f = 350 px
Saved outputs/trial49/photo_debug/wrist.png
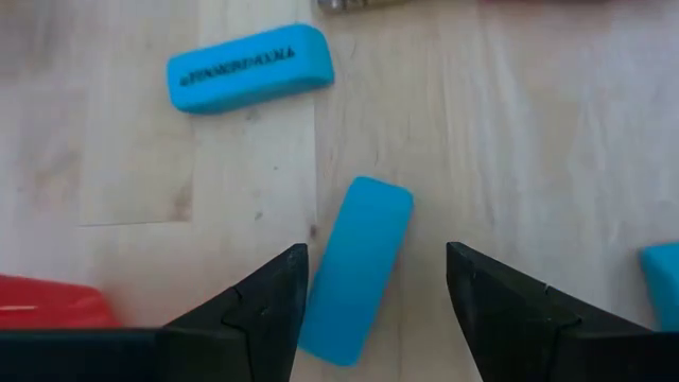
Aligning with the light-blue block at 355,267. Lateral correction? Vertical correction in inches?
0.2 left, then 0.1 down
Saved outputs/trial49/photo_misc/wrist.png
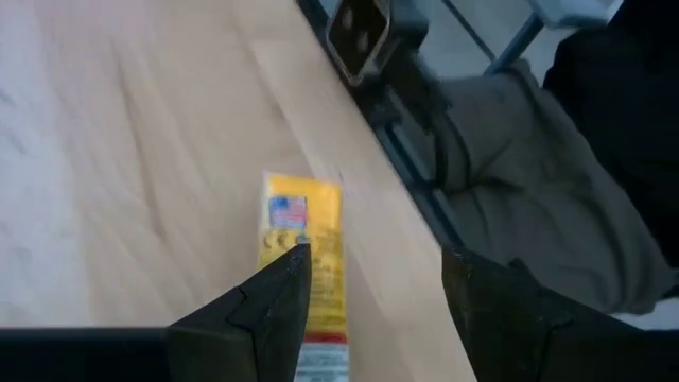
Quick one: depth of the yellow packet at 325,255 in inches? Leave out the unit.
5.2
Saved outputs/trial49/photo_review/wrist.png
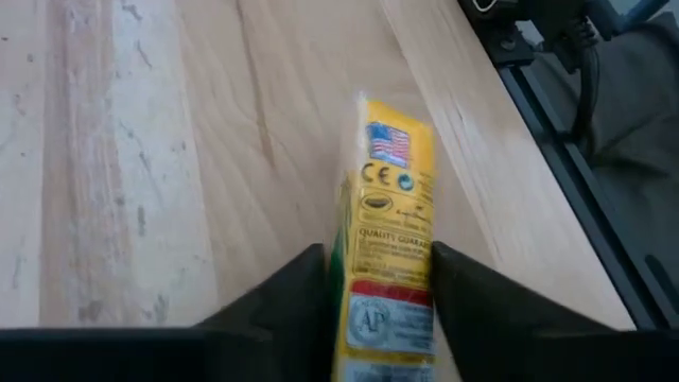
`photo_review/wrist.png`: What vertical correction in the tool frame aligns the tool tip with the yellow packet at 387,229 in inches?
0.6 up
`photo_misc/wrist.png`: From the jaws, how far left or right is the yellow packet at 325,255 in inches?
0.7 left
